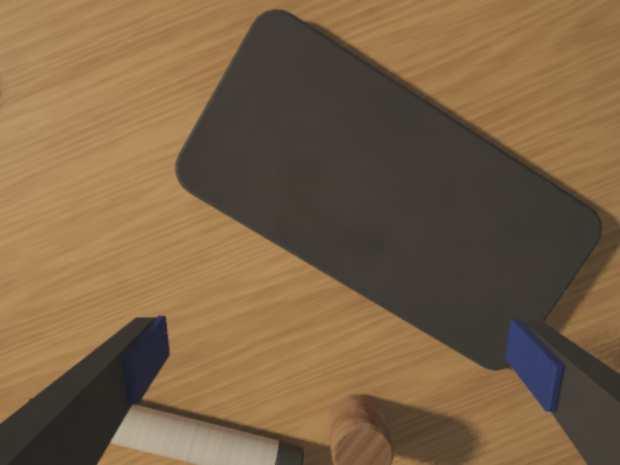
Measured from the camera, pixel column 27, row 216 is 16.5 cm away.
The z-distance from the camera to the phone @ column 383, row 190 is 15.9 cm.
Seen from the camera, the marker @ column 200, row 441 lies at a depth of 16.4 cm.
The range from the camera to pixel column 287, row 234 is 16.0 cm.
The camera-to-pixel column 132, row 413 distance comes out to 16.5 cm.
